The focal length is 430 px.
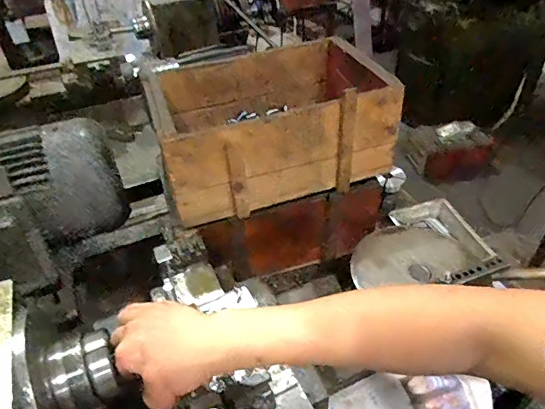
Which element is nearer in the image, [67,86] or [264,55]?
[264,55]

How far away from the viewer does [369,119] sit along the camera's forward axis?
0.623 m

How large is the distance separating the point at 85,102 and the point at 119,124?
4.17 inches

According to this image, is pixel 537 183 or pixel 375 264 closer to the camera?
pixel 375 264

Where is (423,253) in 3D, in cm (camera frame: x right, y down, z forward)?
(22.4, 7.2, 63.2)

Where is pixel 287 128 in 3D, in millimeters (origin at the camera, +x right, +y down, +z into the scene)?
(21, -105, 590)

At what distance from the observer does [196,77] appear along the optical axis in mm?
747

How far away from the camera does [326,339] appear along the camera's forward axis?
336 millimetres

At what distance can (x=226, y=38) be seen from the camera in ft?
4.303

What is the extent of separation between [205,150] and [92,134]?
215 mm

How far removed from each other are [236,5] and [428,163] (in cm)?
146.4

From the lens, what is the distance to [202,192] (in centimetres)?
61.0

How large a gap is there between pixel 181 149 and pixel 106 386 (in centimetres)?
29.2

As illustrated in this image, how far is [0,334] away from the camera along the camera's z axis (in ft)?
1.219

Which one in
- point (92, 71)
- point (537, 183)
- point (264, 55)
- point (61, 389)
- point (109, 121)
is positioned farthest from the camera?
point (537, 183)

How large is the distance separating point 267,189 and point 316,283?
6.20 inches

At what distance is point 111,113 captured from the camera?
4.100ft

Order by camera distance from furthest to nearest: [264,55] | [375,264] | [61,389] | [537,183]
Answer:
[537,183] > [264,55] > [375,264] > [61,389]

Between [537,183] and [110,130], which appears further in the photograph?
[537,183]

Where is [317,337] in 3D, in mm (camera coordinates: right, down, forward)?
(36, 105, 339)

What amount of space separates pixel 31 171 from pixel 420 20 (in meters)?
2.198

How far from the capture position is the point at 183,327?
366mm

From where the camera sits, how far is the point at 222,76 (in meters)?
0.758
